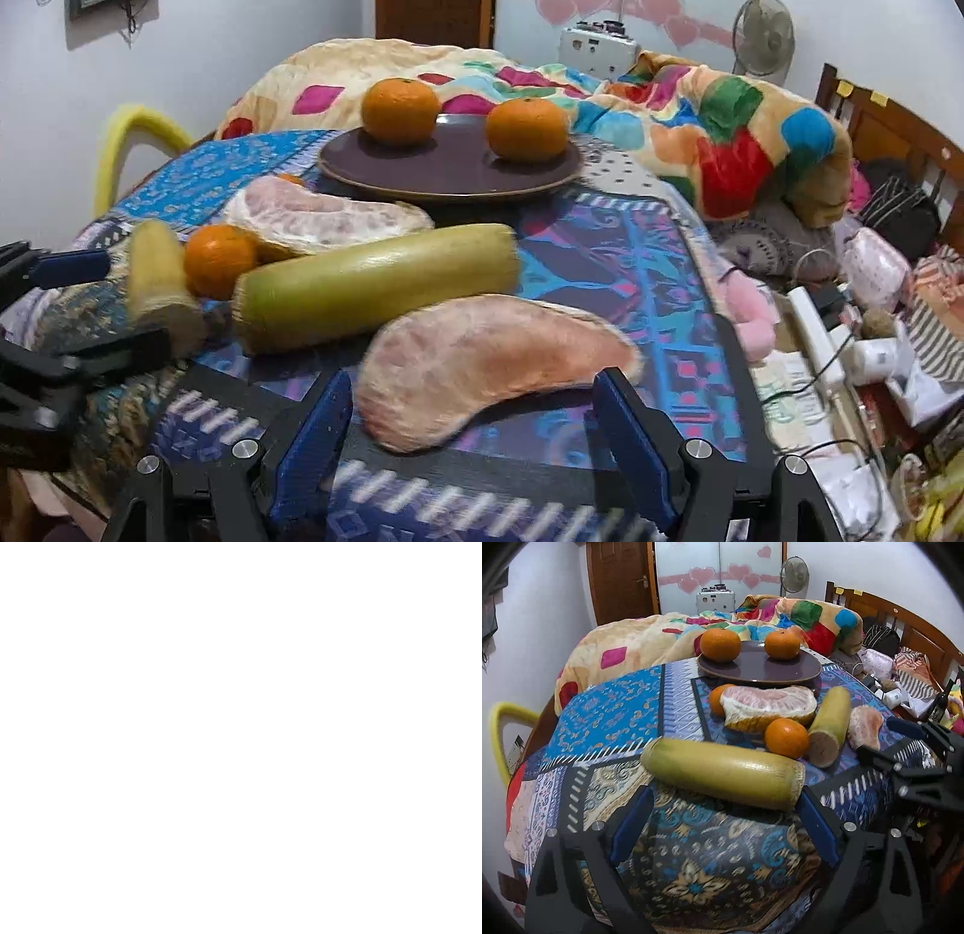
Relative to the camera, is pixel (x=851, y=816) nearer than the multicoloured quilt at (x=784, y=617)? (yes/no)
yes
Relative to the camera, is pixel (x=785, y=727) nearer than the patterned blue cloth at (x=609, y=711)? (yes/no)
yes
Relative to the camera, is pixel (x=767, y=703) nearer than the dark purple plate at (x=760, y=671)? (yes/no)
yes
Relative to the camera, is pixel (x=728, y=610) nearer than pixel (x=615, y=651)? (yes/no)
no
